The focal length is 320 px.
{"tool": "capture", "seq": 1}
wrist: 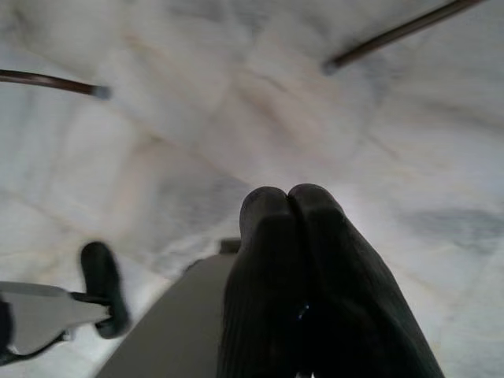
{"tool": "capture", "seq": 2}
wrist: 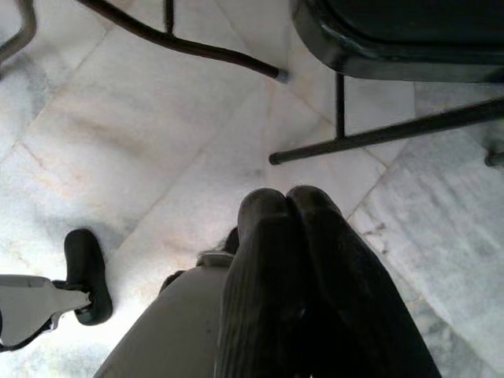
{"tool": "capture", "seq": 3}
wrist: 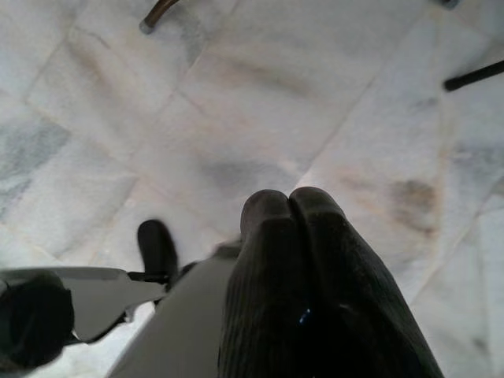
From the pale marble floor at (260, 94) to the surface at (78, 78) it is 38.7 cm.
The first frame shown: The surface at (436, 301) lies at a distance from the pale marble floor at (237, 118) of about 52.6 cm.
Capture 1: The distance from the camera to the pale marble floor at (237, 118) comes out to 64.1 cm.
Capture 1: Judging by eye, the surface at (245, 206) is 9.3 cm from the camera.
